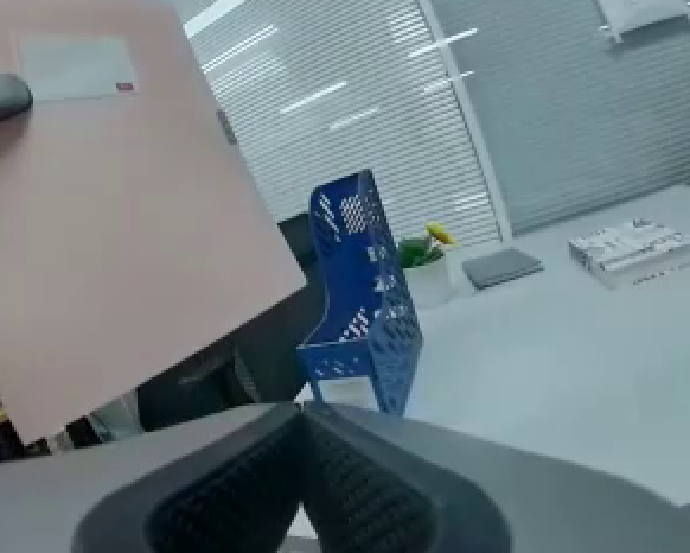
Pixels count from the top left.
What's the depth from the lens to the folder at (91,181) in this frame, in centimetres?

18.7 centimetres.

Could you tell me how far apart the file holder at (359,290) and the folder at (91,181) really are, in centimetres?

40.6 centimetres.

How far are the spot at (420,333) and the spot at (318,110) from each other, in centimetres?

88.0 centimetres.

